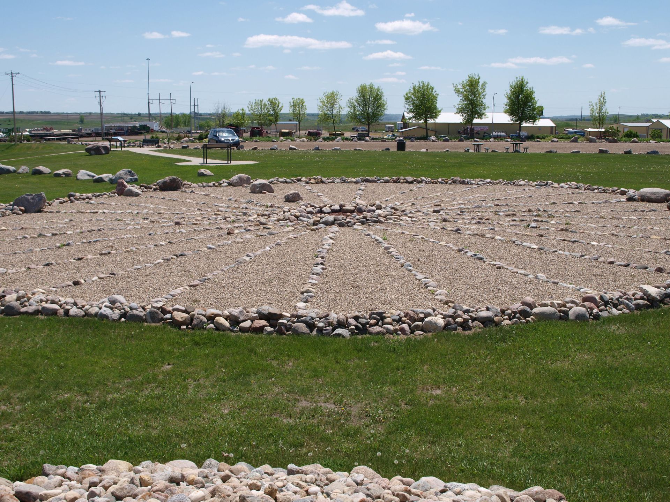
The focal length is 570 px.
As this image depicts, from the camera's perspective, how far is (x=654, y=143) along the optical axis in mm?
69062

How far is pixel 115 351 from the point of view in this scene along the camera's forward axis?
28.6 feet

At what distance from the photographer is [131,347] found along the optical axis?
29.1 ft

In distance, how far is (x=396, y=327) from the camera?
31.3 feet

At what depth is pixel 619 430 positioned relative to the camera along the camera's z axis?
6.58 meters

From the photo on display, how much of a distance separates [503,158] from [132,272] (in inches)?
1312

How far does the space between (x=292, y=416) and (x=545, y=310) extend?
5267 mm

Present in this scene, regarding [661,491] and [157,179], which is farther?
[157,179]

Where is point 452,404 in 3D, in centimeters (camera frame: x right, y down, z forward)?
(149, 195, 724)

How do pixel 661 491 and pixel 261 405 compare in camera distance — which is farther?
pixel 261 405

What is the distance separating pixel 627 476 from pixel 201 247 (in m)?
11.2

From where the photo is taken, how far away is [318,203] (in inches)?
779

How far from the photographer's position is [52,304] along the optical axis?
411 inches

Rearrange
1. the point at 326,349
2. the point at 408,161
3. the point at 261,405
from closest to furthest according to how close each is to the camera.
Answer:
the point at 261,405 < the point at 326,349 < the point at 408,161

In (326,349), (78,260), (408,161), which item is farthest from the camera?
(408,161)

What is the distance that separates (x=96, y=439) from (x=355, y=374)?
341 centimetres

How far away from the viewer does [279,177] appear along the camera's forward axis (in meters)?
27.6

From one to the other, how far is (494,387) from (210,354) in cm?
418

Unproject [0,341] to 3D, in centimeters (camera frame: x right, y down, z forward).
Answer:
(-536, 145, 911)

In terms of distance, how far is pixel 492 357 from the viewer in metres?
8.55

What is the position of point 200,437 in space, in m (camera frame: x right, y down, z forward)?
(-1.55, 2.15, 6.54)

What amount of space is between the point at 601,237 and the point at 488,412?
34.0ft

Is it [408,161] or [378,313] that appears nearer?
[378,313]
